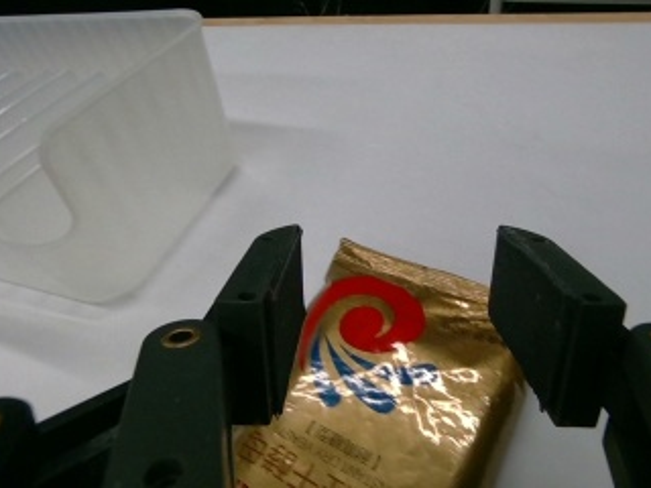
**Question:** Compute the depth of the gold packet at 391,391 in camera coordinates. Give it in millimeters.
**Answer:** It's 148 mm away.

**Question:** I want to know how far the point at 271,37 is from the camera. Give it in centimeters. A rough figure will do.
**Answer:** It's roughly 46 cm from the lens.

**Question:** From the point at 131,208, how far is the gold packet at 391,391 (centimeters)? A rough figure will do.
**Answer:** Around 16 cm.

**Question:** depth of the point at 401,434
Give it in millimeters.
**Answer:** Around 138 mm.

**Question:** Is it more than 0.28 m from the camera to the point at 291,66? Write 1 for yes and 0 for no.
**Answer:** 1

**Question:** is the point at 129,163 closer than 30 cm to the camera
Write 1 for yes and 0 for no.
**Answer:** 1

